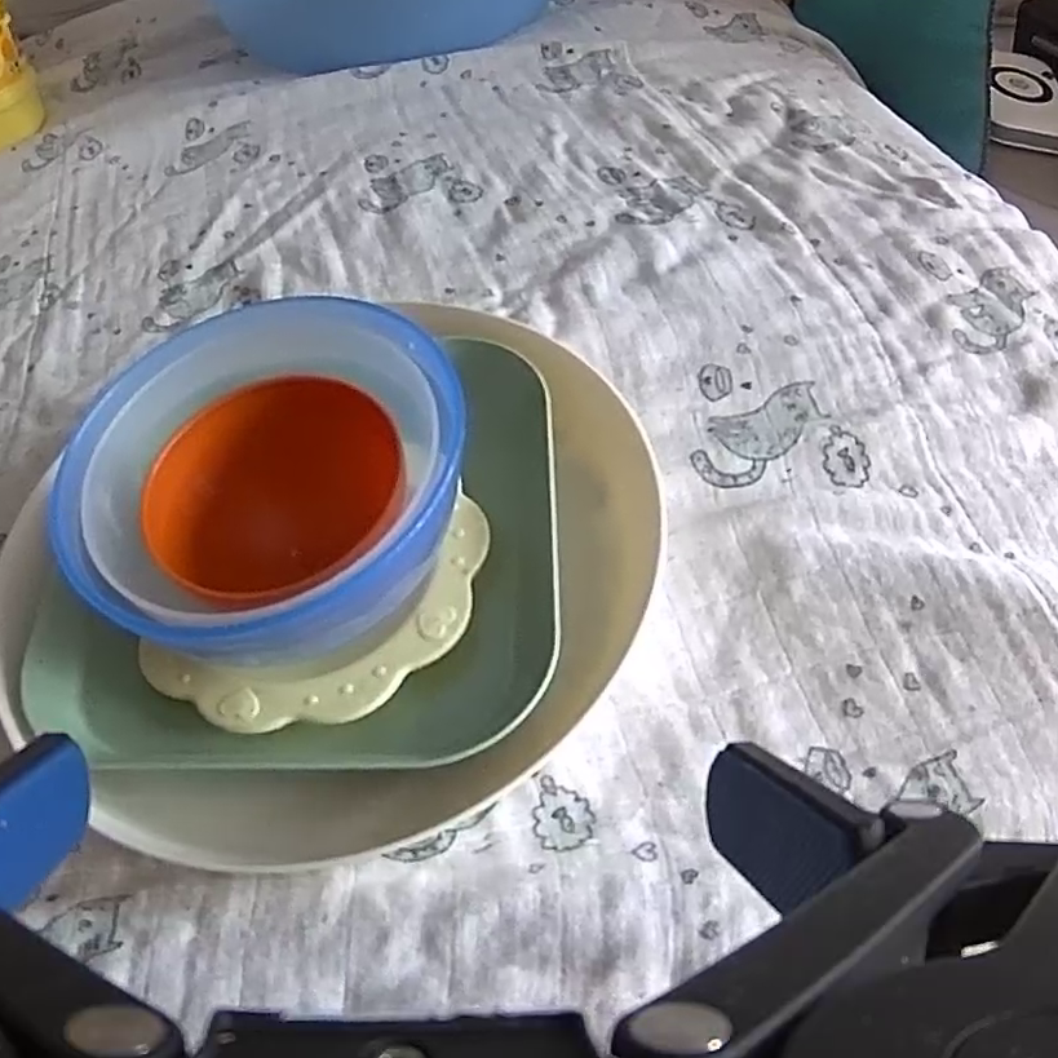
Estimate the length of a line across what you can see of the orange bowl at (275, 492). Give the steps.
True size ≈ 6.6 cm
Edge pixels: (154, 561), (389, 415)
Size in pixels = √((389 - 154)² + (561 - 415)²) = 277 px
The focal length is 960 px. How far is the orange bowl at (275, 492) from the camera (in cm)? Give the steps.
Distance from the camera = focal length · true size / size in pixels = 960 · 6.6 / 277 = 22.9 cm
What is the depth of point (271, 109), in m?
0.478
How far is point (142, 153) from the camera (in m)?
0.485
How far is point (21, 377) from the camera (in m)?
0.370
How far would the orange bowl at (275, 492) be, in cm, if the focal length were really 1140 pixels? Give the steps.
Distance from the camera = focal length · true size / size in pixels = 1140 · 6.6 / 277 = 27.2 cm
